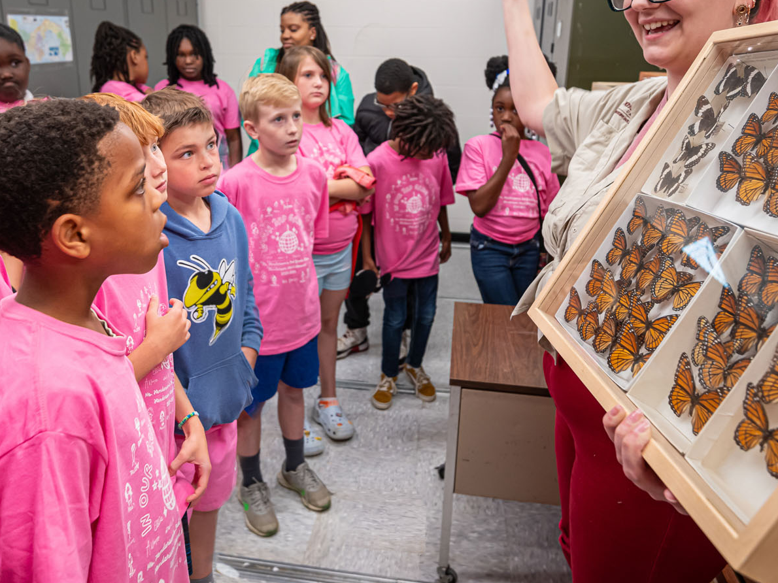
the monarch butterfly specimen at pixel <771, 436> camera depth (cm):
79
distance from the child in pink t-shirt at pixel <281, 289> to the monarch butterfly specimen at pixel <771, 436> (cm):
153
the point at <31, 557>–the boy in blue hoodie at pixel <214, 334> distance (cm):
79
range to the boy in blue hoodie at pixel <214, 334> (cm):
170
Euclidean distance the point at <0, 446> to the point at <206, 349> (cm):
75
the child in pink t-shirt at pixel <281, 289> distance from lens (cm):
216
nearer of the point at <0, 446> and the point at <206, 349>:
point at <0, 446>
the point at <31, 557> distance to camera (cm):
95
